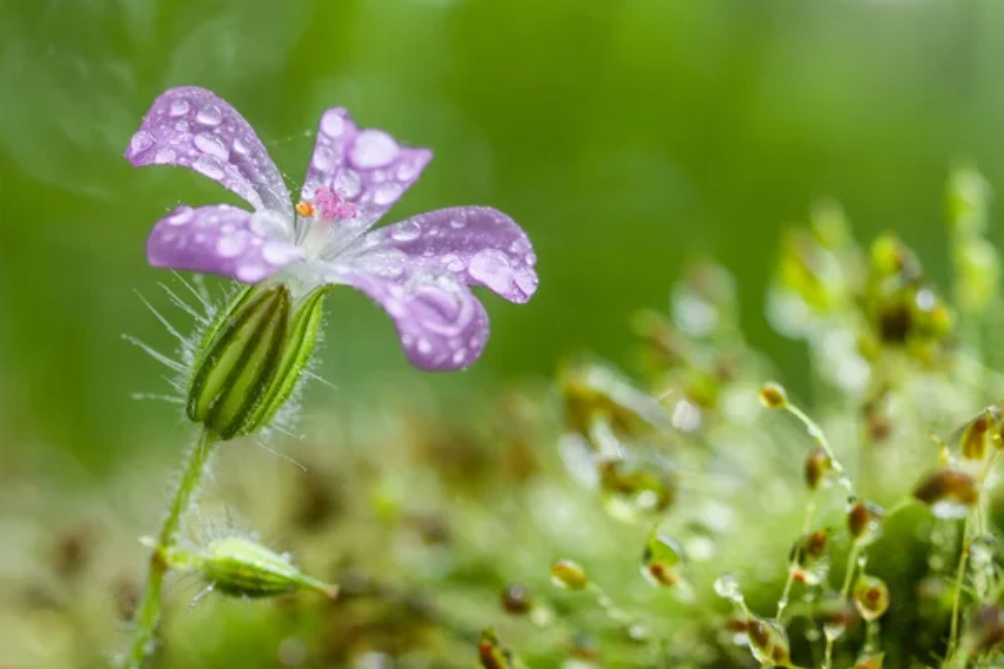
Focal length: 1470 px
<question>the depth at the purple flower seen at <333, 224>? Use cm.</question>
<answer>5.4 centimetres</answer>
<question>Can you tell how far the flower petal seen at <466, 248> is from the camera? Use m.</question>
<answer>0.053 metres</answer>
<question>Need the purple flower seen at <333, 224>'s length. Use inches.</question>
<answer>0.6 inches</answer>
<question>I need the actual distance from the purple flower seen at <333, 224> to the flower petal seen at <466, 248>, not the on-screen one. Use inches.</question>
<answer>0.2 inches</answer>
